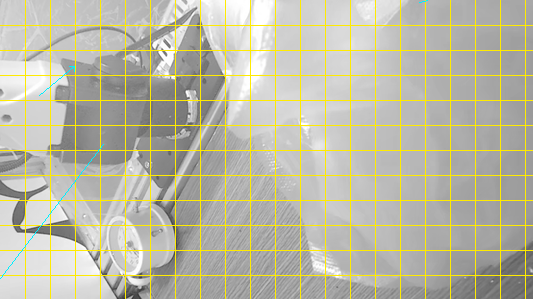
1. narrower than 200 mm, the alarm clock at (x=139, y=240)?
Yes
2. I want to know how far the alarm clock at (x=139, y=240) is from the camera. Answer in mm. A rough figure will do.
413 mm
